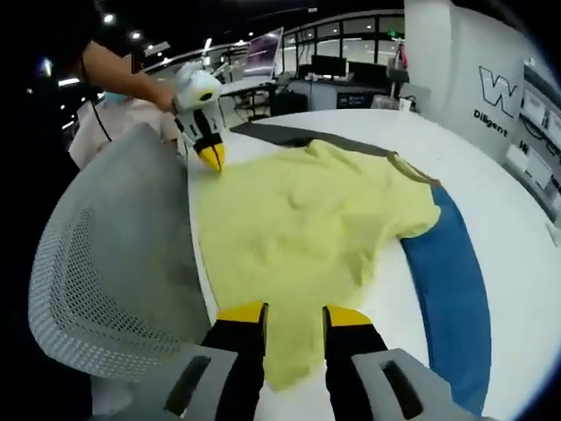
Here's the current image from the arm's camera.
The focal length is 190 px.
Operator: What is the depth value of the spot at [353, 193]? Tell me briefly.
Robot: Maybe 27.5 cm.
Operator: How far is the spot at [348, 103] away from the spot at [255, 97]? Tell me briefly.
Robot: My estimate is 270.1 cm.
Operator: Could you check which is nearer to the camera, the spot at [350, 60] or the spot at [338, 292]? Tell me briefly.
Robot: the spot at [338, 292]
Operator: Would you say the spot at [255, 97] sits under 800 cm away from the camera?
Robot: yes
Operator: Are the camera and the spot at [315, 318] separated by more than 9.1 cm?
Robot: yes
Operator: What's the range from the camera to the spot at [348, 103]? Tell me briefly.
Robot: The depth is 192.8 cm.
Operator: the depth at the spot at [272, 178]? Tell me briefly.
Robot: I'd estimate 32.0 cm.
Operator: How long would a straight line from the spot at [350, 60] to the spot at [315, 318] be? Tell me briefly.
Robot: Roughly 456.0 cm in a straight line.
